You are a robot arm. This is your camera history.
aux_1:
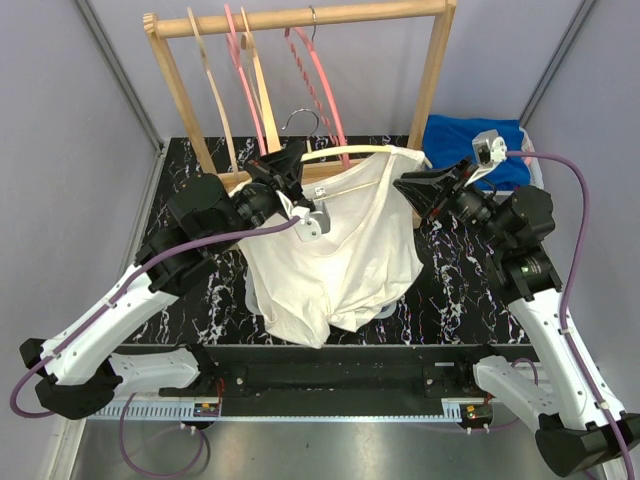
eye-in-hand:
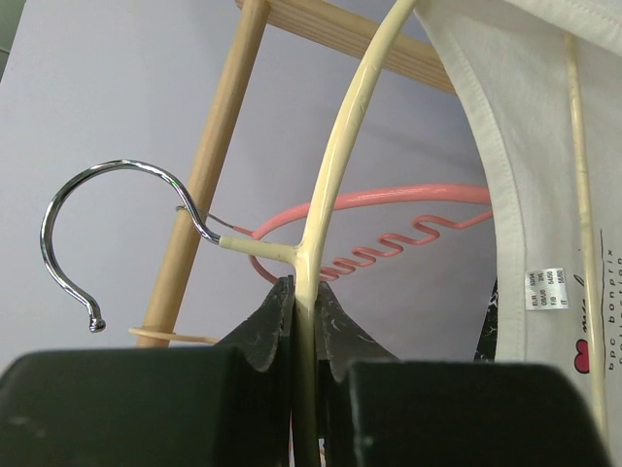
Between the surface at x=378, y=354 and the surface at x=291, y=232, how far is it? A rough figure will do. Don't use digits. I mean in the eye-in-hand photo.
twenty-three inches
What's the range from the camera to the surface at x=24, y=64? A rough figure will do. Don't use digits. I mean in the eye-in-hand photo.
twenty-three inches
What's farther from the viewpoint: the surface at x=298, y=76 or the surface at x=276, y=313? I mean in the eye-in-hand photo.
the surface at x=298, y=76
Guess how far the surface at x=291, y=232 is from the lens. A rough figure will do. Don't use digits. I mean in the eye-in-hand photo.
twenty-six inches
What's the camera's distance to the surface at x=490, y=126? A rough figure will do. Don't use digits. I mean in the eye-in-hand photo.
seven inches
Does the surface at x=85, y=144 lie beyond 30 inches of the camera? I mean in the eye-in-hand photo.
no
